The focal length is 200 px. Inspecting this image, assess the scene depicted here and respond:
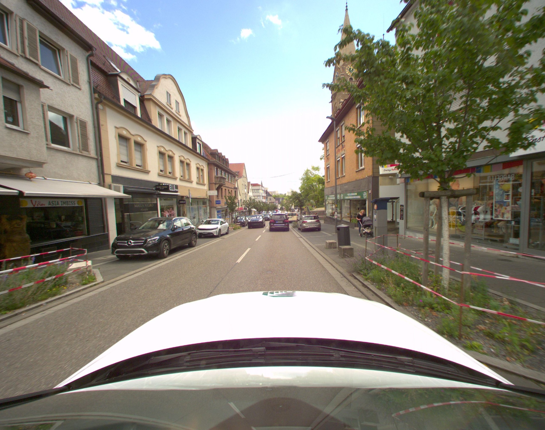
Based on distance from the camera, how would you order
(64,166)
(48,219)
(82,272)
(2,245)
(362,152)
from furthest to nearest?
(48,219)
(64,166)
(2,245)
(82,272)
(362,152)

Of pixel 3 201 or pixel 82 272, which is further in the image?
pixel 3 201

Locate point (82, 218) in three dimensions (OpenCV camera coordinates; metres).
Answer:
(-9.30, 0.21, 9.80)

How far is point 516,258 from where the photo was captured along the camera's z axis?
17.9 ft

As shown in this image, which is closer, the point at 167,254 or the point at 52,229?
the point at 167,254

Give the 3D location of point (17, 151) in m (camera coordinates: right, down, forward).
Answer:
(-8.26, -1.98, 6.51)

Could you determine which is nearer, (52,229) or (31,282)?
(31,282)

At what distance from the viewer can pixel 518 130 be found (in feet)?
8.49

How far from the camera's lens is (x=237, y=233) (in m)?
19.9

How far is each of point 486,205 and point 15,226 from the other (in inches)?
630

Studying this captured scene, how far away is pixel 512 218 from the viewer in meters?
6.08

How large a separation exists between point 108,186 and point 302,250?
421 inches

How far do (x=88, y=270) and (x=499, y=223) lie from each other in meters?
12.5

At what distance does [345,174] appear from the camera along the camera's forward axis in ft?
62.0

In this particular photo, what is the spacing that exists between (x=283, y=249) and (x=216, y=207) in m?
22.8

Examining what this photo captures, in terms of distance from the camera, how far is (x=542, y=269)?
456cm

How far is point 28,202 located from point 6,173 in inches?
49.4

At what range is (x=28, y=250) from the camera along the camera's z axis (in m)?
6.86

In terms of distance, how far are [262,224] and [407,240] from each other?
1802 cm

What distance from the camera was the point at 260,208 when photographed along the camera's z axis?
59.2 m

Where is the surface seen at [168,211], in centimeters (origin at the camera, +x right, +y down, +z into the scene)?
(-982, -21, 1851)

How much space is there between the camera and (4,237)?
652cm

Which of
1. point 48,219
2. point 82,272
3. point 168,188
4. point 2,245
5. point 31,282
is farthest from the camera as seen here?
point 168,188
